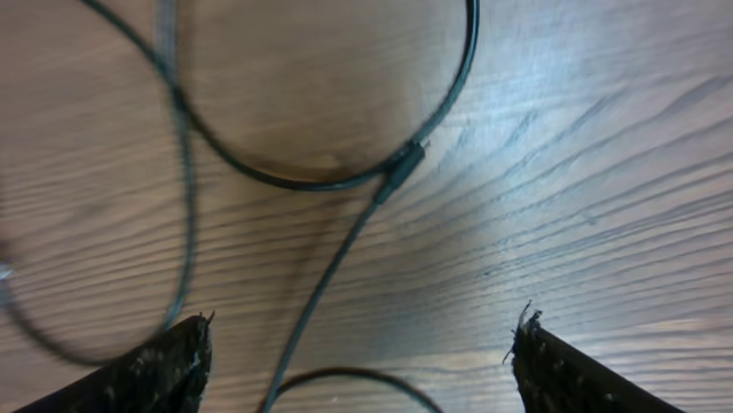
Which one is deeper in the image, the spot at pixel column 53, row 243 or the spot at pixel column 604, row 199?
the spot at pixel column 53, row 243

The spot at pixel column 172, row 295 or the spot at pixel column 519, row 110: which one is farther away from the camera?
the spot at pixel column 172, row 295

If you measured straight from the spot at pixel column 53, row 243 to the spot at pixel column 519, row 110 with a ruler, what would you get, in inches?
11.6 in

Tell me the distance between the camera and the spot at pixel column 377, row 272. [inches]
8.3 in

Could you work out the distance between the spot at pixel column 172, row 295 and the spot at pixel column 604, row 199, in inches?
10.0 in

